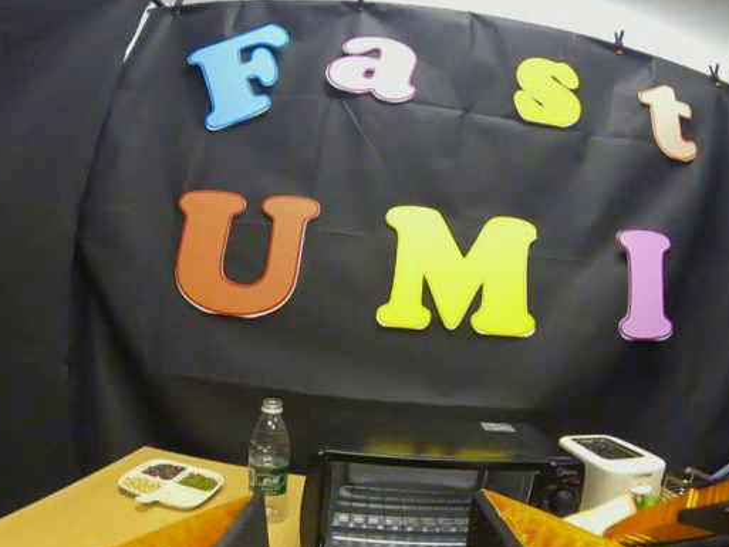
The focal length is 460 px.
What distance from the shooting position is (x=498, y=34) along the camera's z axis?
1075mm

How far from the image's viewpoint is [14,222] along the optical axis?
708 mm

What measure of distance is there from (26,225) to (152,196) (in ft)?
0.984

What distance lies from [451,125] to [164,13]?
35.64 inches

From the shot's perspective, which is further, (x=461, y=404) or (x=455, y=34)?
(x=455, y=34)

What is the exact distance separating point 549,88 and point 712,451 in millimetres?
1135

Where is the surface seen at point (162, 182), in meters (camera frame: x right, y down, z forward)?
(-0.455, -0.239, 0.937)

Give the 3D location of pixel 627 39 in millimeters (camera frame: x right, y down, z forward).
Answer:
(831, -886, 1102)

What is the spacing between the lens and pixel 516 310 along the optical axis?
91.6cm

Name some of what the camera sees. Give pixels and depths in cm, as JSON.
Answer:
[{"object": "electric oven", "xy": [444, 489], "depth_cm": 61.2}]

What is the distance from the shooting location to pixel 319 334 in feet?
2.956

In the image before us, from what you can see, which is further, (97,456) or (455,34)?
(455,34)

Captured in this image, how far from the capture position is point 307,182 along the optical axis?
3.171 ft

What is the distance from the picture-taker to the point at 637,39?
1.100 m

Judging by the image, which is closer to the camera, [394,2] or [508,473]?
[508,473]

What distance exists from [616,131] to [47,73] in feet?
4.489

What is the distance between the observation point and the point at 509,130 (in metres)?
1.003

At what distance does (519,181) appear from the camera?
0.987 meters
